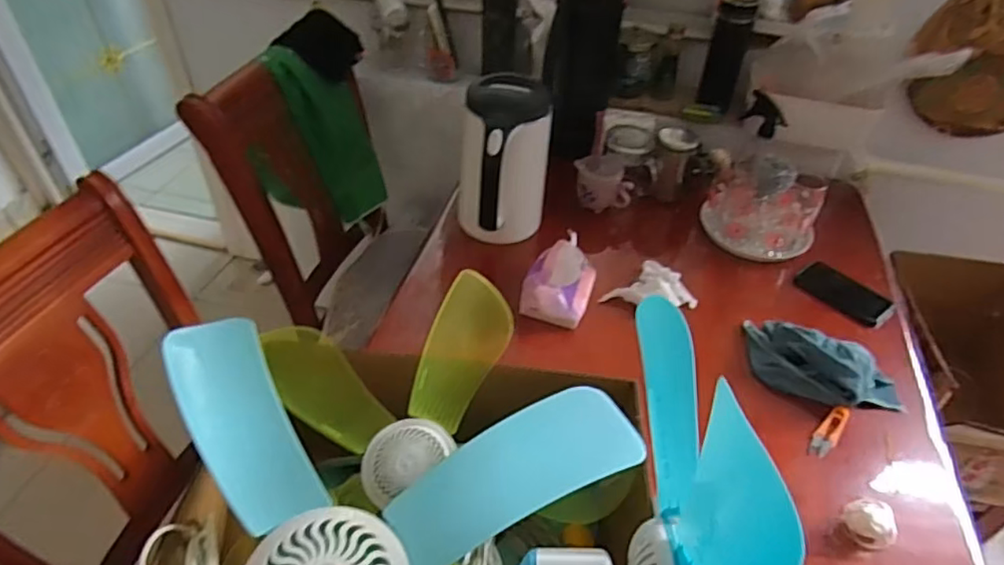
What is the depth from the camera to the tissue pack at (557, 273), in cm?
91.7
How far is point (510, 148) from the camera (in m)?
0.905
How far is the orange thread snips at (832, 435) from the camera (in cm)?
79.0
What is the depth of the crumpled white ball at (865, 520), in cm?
68.7
